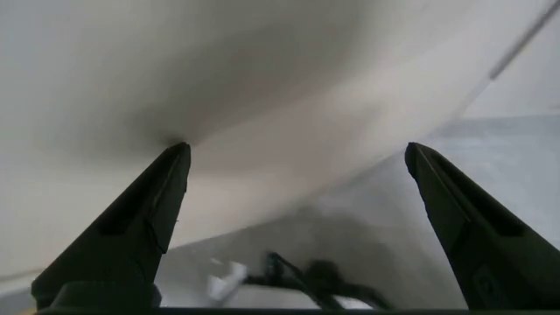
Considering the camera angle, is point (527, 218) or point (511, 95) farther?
point (527, 218)

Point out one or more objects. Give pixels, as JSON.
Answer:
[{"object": "door", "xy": [219, 79]}]

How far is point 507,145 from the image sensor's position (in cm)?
58.5

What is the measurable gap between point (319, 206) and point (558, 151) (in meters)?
0.49

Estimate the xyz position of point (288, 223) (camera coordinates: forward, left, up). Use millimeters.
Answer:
(748, -25, -174)

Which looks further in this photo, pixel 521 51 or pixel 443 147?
pixel 443 147

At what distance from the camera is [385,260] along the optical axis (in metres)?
0.65

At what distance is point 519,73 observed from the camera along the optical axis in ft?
1.00

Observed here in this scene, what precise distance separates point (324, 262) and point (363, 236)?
0.383 ft

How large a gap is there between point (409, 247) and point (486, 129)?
0.30m

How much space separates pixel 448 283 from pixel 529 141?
336 millimetres

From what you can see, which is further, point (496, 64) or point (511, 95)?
point (511, 95)

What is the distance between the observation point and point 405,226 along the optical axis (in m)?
0.64

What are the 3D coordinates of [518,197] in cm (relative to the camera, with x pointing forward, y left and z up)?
(57.1, -48.3, -8.1)

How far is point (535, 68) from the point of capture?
0.29 m

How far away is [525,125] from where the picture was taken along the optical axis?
57.7 centimetres

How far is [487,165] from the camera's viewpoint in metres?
0.60

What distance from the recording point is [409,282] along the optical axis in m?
0.62
